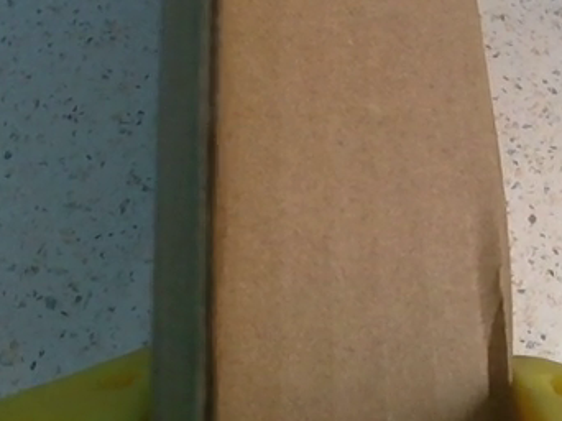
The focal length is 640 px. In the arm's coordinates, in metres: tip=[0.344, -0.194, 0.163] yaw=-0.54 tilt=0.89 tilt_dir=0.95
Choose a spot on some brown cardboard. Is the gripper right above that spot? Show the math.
Brown cardboard: pixel (359, 319)
Going straight down, the gripper lands at: (343, 385)
Offset right in the picture: about 0.000 m
Offset up in the picture: about 0.006 m
Picture right, in the arm's axes = (cos(yaw), sin(yaw)) = (cos(-0.54), sin(-0.54)) = (0.858, -0.514)
Picture up, in the arm's axes = (-sin(yaw), cos(yaw)) = (0.514, 0.858)
Move = offset right * picture right + offset up * picture up = 0.000 * (0.858, -0.514) + 0.006 * (0.514, 0.858) = (0.003, 0.005) m
Target = tip + move = (0.344, -0.194) + (0.003, 0.005) = (0.347, -0.189) m
Length of the move = sqrt(0.003^2 + 0.005^2) = 0.006 m
Lined up (within 0.02 m)? 0.006 < 0.02, so yes
